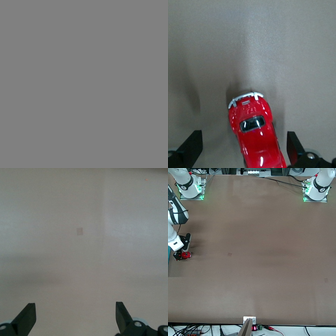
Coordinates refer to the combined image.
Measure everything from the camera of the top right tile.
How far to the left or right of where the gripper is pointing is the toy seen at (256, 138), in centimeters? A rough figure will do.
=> Right by 1 centimeter
